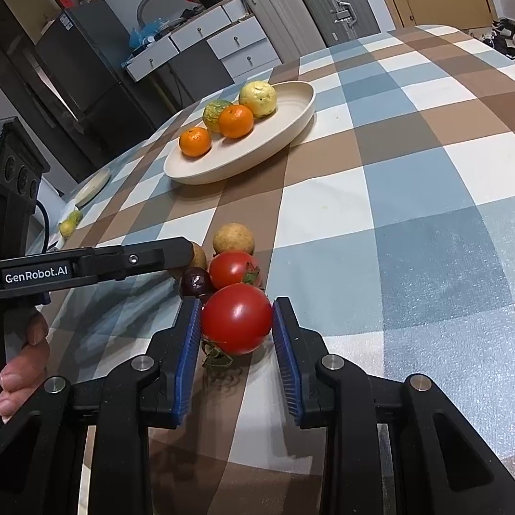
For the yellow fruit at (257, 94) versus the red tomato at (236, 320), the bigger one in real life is the yellow fruit.
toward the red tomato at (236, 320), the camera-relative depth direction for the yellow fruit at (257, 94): closer
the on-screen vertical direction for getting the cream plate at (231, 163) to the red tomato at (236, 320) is down
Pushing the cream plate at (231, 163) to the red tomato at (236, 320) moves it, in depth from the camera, closer
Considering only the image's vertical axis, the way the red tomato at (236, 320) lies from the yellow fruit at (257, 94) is down.
